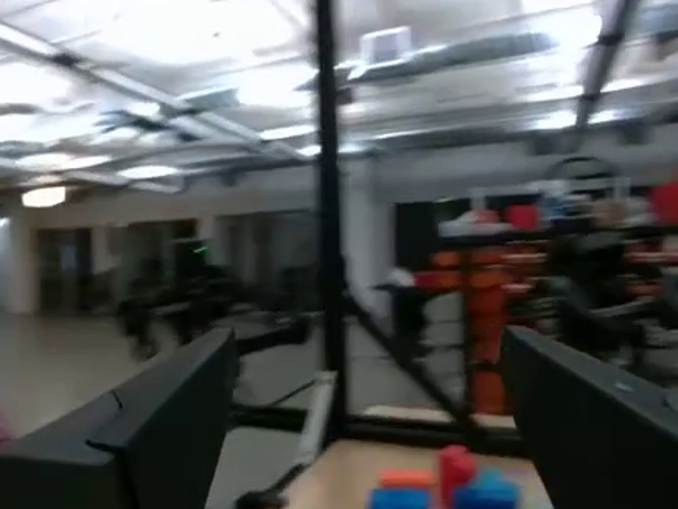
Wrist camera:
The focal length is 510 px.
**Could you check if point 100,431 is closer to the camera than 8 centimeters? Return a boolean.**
true

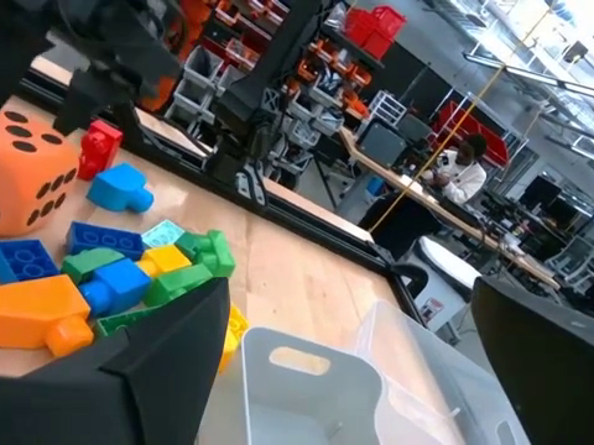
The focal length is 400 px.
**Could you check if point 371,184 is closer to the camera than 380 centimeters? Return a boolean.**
true

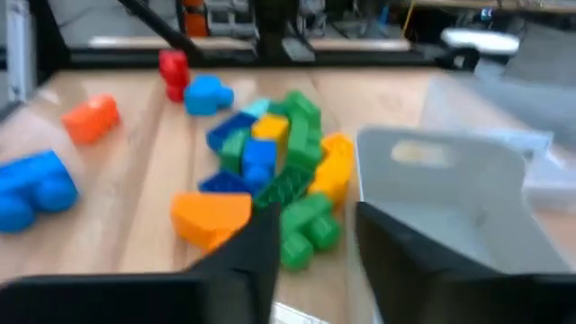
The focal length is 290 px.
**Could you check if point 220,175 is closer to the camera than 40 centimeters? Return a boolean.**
true

